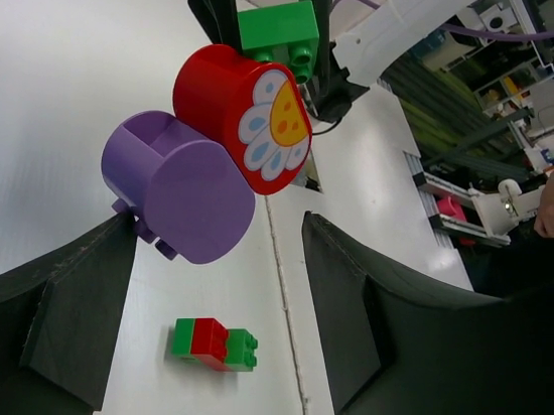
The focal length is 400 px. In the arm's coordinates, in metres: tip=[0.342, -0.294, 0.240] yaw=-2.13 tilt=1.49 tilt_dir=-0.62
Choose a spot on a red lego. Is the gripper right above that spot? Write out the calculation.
Red lego: pixel (242, 102)
Spot straight below the gripper: (216, 223)
Offset right in the picture ~ -0.010 m, after correcting for the viewing angle (in raw pixels, the point is right of the landing spot)
Offset up in the picture ~ 0.031 m
Picture right, in the arm's axes = (cos(yaw), sin(yaw)) = (cos(-2.13), sin(-2.13)) = (-0.531, -0.848)
Picture up, in the arm's axes = (-sin(yaw), cos(yaw)) = (0.848, -0.531)
Move = offset right * picture right + offset up * picture up = -0.010 * (-0.531, -0.848) + 0.031 * (0.848, -0.531) = (0.032, -0.008) m
New position = tip + move = (0.342, -0.294) + (0.032, -0.008) = (0.374, -0.302) m
Distance to move = sqrt(0.032**2 + (-0.008)**2) = 0.033 m
Lined up (within 0.02 m)? 0.033 >= 0.02, so no
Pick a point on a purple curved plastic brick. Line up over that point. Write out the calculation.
Purple curved plastic brick: pixel (178, 180)
Spot straight below the gripper: (216, 223)
Offset right in the picture ~ -0.022 m
Offset up in the picture ~ 0.005 m
Picture right, in the arm's axes = (cos(yaw), sin(yaw)) = (cos(-2.13), sin(-2.13)) = (-0.531, -0.848)
Picture up, in the arm's axes = (-sin(yaw), cos(yaw)) = (0.848, -0.531)
Move = offset right * picture right + offset up * picture up = -0.022 * (-0.531, -0.848) + 0.005 * (0.848, -0.531) = (0.016, 0.016) m
New position = tip + move = (0.342, -0.294) + (0.016, 0.016) = (0.358, -0.278) m
Distance to move = sqrt(0.016**2 + 0.016**2) = 0.023 m
Lined up to begin with (within 0.02 m)? 0.023 >= 0.02, so no
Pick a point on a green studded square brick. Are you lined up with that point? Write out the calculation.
Green studded square brick: pixel (279, 32)
Spot straight below the gripper: (216, 223)
Offset right in the picture ~ 0.003 m
Offset up in the picture ~ 0.071 m
Picture right, in the arm's axes = (cos(yaw), sin(yaw)) = (cos(-2.13), sin(-2.13)) = (-0.531, -0.848)
Picture up, in the arm's axes = (-sin(yaw), cos(yaw)) = (0.848, -0.531)
Move = offset right * picture right + offset up * picture up = 0.003 * (-0.531, -0.848) + 0.071 * (0.848, -0.531) = (0.059, -0.040) m
New position = tip + move = (0.342, -0.294) + (0.059, -0.040) = (0.401, -0.334) m
Distance to move = sqrt(0.059**2 + (-0.040)**2) = 0.071 m
Lined up (within 0.02 m)? 0.071 >= 0.02, so no
